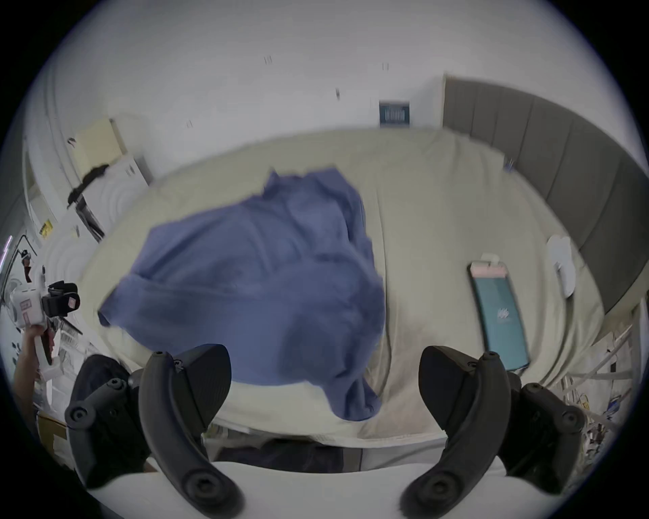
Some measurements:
From the viewpoint of this photo, pixel (436, 288) is 23.0 cm away.
From the viewpoint of this photo, pixel (456, 237) is 27.6 cm away.
From the viewpoint of this photo, pixel (461, 171) is 39.1 cm away.
From the viewpoint of this photo, pixel (400, 374) is 17.1 cm away.
